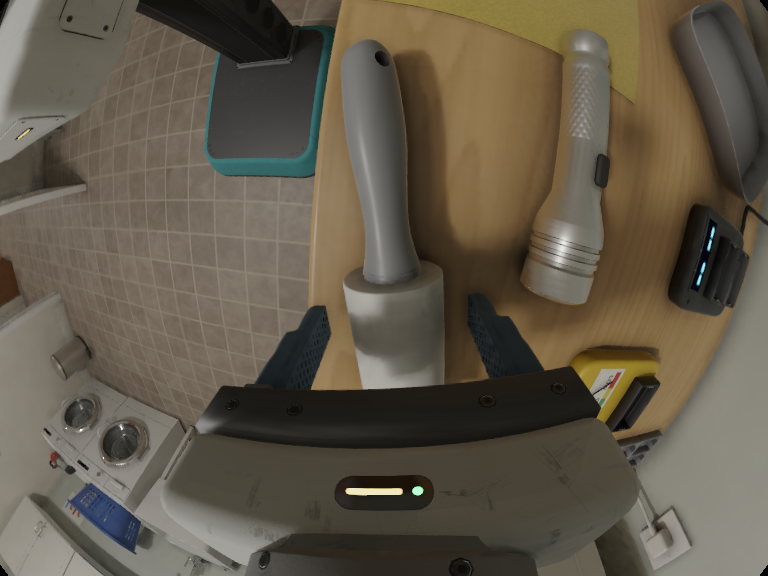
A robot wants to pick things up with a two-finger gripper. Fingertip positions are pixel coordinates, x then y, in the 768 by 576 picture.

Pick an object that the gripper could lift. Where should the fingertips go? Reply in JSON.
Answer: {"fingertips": [[508, 168], [616, 140]]}

